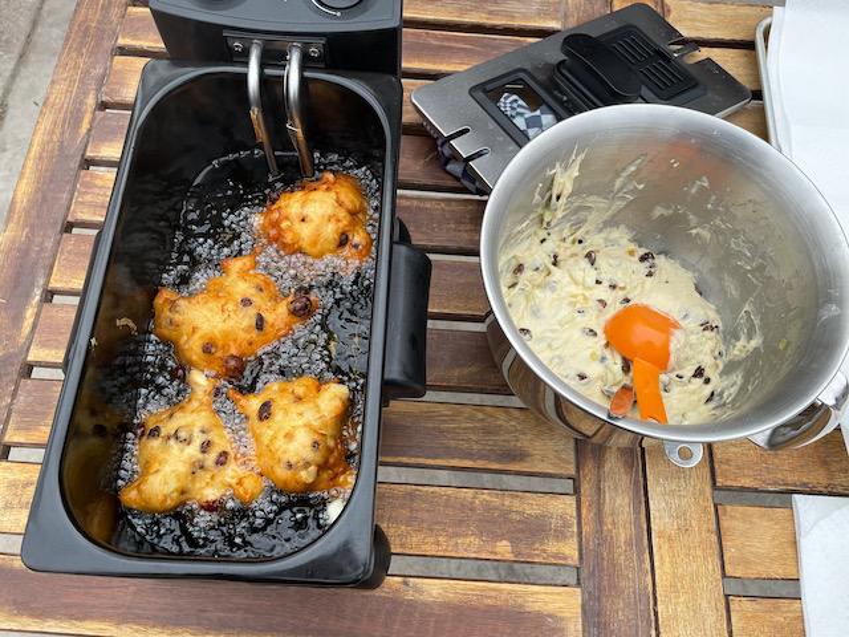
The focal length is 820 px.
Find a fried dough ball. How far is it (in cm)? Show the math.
Location: (228, 317)
Edges: (158, 336), (315, 299)
Size in pixels = sqrt((315 - 158)^2 + (336 - 299)^2) = 161 px
Real size: about 10.1 cm
Depth = focal length * real size / size in pixels = 820 * 10.1 / 161 = 51.4 cm
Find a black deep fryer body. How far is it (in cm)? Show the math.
Location: (141, 248)
Edges: (177, 575), (276, 69)
Size in pixels = sqrt((276 - 177)^2 + (575 - 69)^2) = 516 px
Real size: about 30.9 cm
Depth = focal length * real size / size in pixels = 820 * 30.9 / 516 = 49.1 cm
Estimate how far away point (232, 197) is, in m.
0.567
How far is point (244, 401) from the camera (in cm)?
50.7
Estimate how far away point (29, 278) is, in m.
0.586
